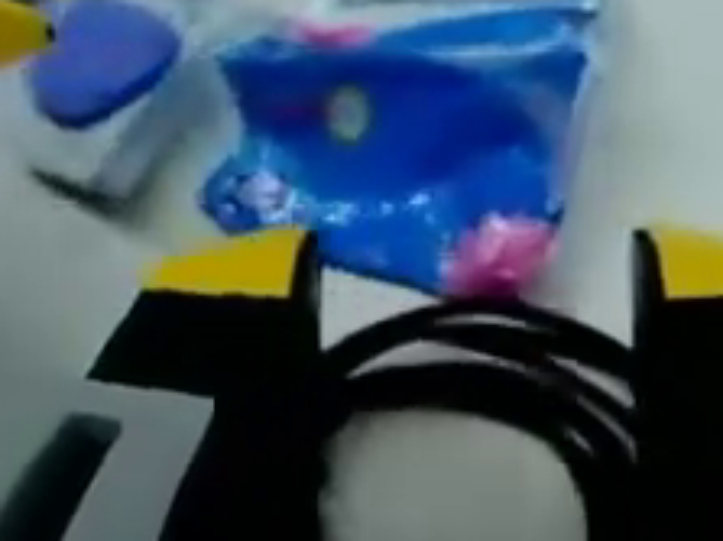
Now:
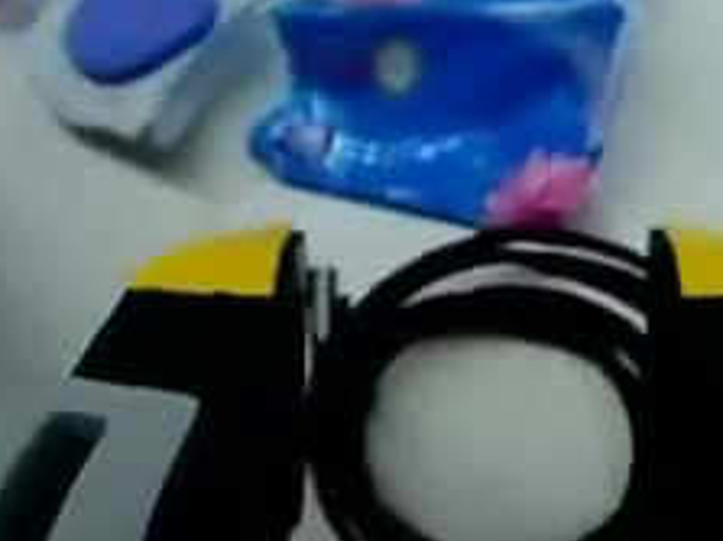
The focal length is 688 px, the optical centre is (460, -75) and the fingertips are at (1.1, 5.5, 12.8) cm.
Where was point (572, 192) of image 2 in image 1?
[528, 260]
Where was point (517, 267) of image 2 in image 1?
[466, 343]
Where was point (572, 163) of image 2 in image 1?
[530, 226]
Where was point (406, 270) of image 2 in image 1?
[357, 337]
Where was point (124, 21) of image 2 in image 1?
[88, 61]
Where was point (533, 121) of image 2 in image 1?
[489, 175]
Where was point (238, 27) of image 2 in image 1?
[192, 70]
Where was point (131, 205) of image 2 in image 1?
[92, 254]
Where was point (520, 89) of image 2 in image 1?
[474, 142]
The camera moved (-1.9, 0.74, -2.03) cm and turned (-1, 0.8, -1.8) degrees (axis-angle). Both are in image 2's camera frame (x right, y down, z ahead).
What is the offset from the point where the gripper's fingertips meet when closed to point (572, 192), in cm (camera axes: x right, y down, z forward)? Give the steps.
Match in image 1: (528, 260)
Lens distortion: significant, but it mostly cancels in the depth
Without the rotation = (528, 260) rotated by (1, -0.8, 1.8) degrees = (508, 247)
Shift in x = 508 - 572 = -64 px
Pixels from centre = 508 - 460 = 48 px
Depth = (focal length × move right - pixels from centre × move ahead) / shift = (688 × (-1.9) - 48 × (-2.03)) / (-64) = (-1307.2 - (-97.44)) / (-64) = -1209.76 / (-64) = 18.9 cm
Right of the camera ≈ 3.3 cm
Down from the camera ≈ 7.9 cm
From the fingertips = (right, down, depth) - fingertips = (3.3, 7.9, 18.9) - (1.1, 5.5, 12.8) = (2.2, 2.4, 6.1) cm
If I closed now, would that point be between the fingertips? no
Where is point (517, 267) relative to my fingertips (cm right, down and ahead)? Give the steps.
Match in image 1: (466, 343)
Lens distortion: too large to triangulate
Depth ≈ 17.0 cm
Right of the camera ≈ 1.5 cm
Down from the camera ≈ 9.3 cm
From the fingertips = (right, down, depth) - fingertips = (1.5, 9.3, 17.0) - (1.1, 5.5, 12.8) = (0.4, 3.8, 4.2) cm
If I closed now, would that point be between the fingertips? no
